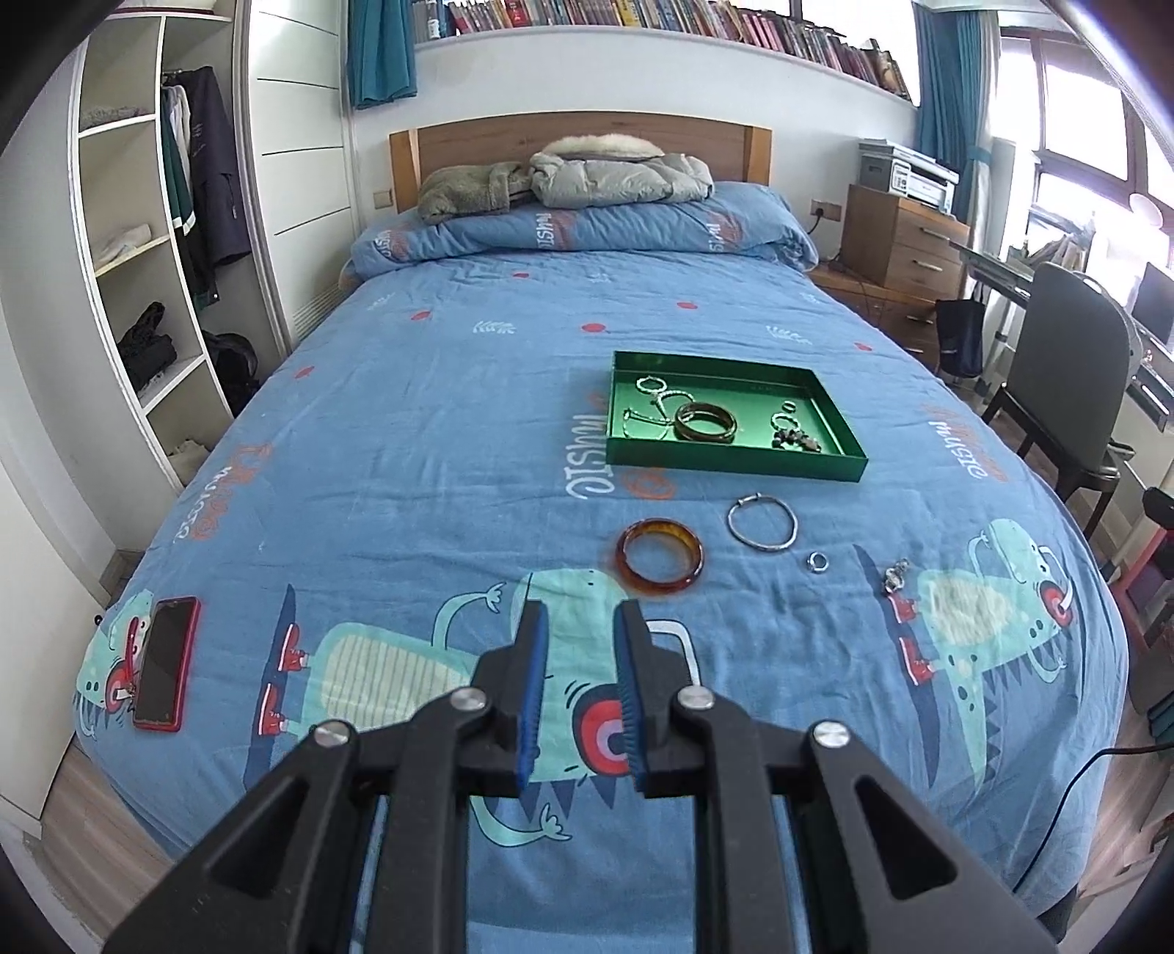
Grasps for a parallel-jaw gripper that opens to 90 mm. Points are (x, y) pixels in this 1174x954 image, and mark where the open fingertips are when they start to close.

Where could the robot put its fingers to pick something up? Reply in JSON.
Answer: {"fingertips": [[608, 547], [709, 564]]}

